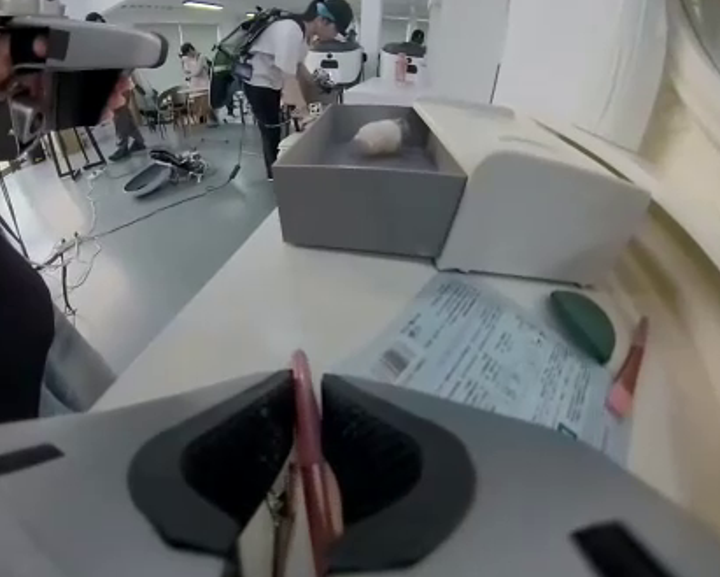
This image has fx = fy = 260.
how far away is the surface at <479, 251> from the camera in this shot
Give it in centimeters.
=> 16.4 centimeters
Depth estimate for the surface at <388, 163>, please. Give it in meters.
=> 0.285 meters
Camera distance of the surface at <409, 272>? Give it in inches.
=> 6.9 inches
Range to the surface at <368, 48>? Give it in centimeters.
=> 223.8 centimeters
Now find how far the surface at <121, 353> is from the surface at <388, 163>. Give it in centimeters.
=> 127.4 centimeters
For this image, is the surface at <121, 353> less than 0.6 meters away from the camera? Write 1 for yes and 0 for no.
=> 0
